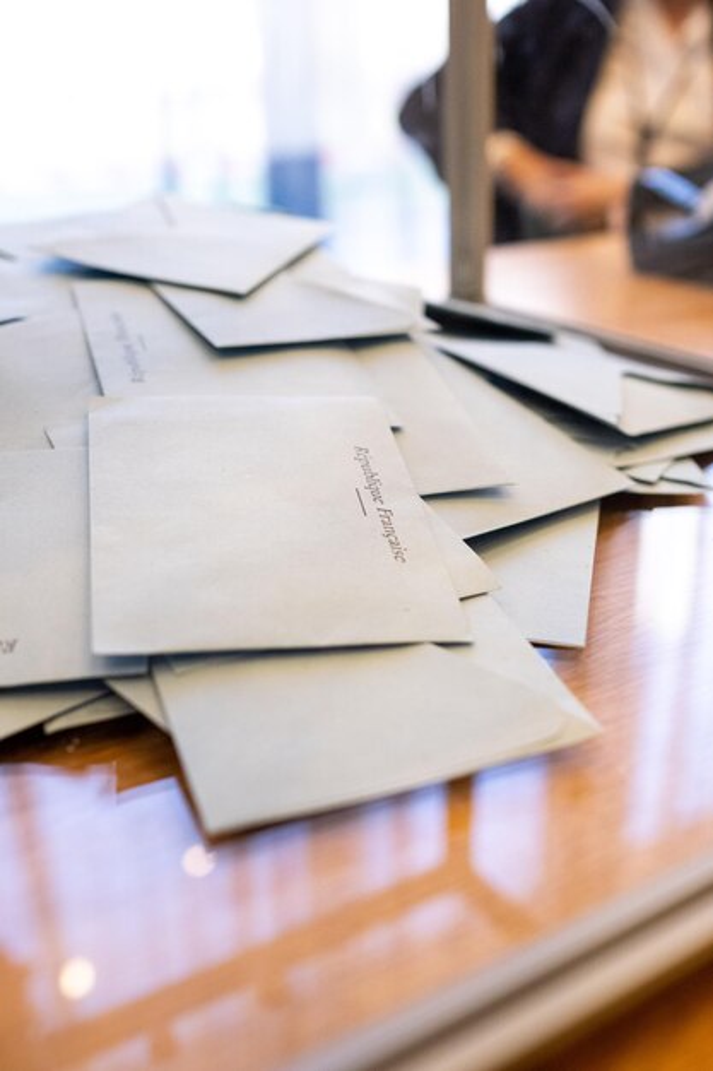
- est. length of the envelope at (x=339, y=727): 13 cm
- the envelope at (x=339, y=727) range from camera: 46 cm
